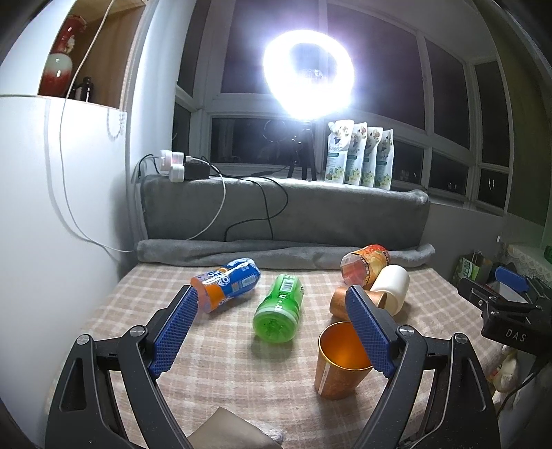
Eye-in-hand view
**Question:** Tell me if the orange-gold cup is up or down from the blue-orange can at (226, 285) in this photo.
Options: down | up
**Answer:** down

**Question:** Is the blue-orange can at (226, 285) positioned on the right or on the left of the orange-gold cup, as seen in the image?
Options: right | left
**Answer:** left

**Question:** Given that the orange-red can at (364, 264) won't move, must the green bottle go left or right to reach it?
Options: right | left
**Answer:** right

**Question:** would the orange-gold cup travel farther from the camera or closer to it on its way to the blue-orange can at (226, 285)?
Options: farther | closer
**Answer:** farther

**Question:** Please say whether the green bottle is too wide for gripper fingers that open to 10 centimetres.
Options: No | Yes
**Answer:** No

